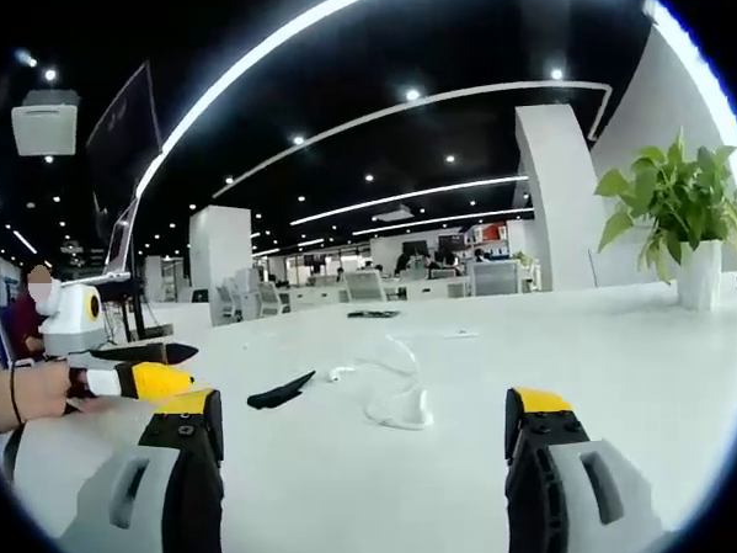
A string stretched from pixel (519, 461) to pixel (452, 179) would measure 4.93 metres.
Looking at pixel (452, 179) and pixel (519, 461), the camera sits closer to pixel (519, 461).
Seen from the camera, pixel (437, 219) lies at a depth of 5.20 metres.
Looking through the camera, pixel (284, 276) is about 5.14 metres away.
The camera sees pixel (382, 78) at a depth of 2.10 metres.
The distance between the camera and pixel (250, 134) comes out to 2.78 metres.
